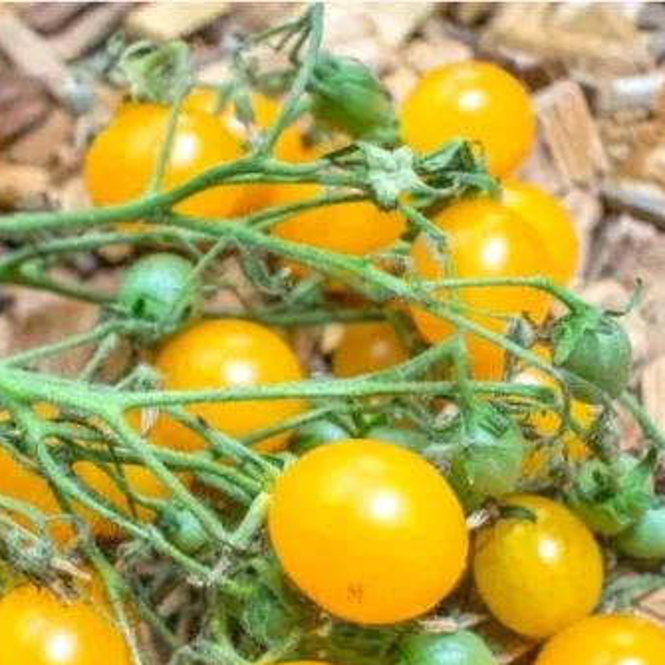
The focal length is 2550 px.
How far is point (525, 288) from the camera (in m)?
0.36
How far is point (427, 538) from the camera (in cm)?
32.6
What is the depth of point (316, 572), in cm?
32.9
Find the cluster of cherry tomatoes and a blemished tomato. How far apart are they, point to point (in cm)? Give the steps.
Cluster of cherry tomatoes: pixel (78, 652), depth ≈ 33.9 cm
Blemished tomato: pixel (368, 531), depth ≈ 32.3 cm
Difference in the image plane ≈ 4.1 cm
Depth difference = 33.9 - 32.3 = 1.6 cm
Straight-line distance = √(difference in the image plane² + depth difference²) = √(4.1² + 1.6²) = 4.4 cm
